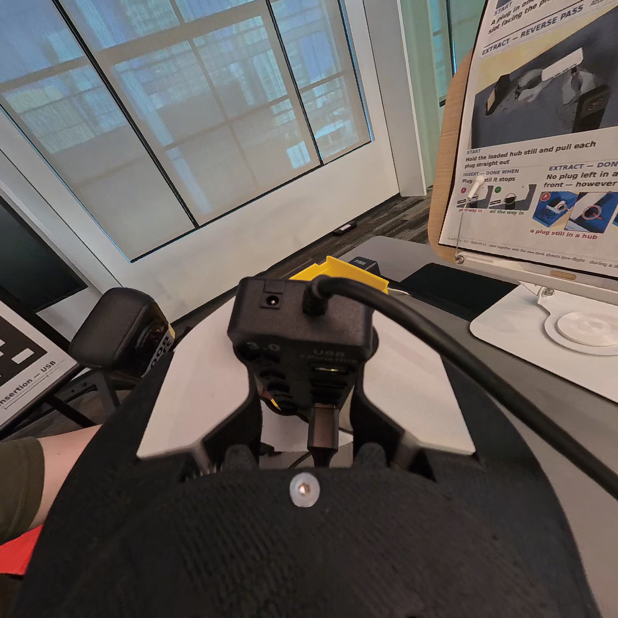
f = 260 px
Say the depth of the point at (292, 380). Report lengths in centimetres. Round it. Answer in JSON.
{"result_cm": 11}
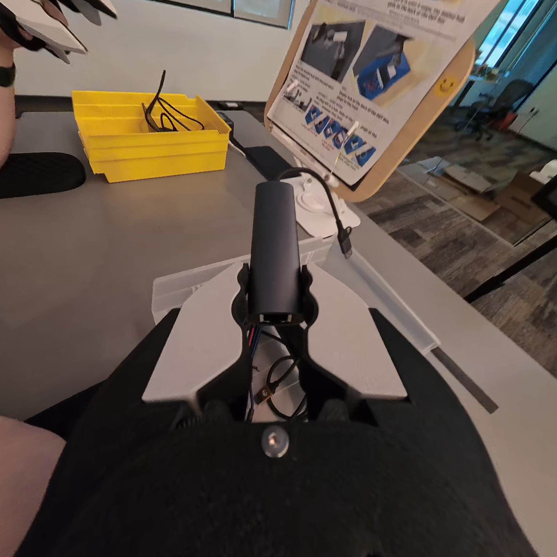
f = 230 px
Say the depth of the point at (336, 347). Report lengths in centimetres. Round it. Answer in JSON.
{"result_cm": 8}
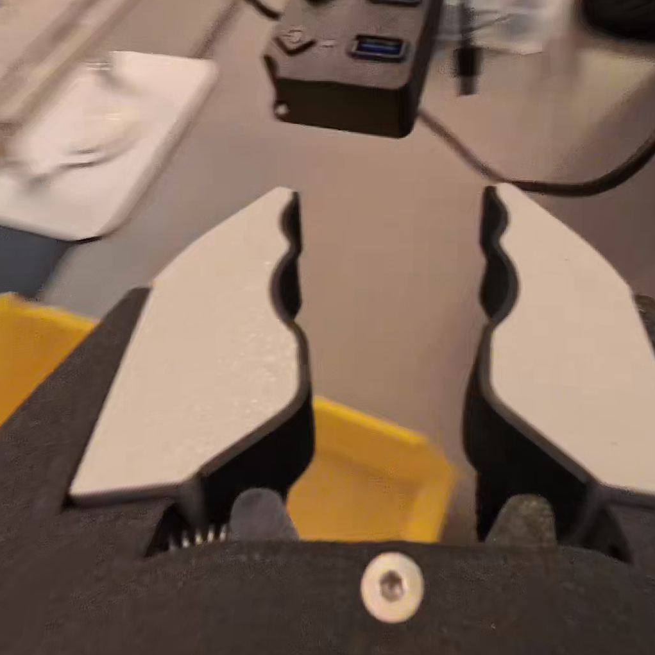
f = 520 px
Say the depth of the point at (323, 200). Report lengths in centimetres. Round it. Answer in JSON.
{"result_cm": 44}
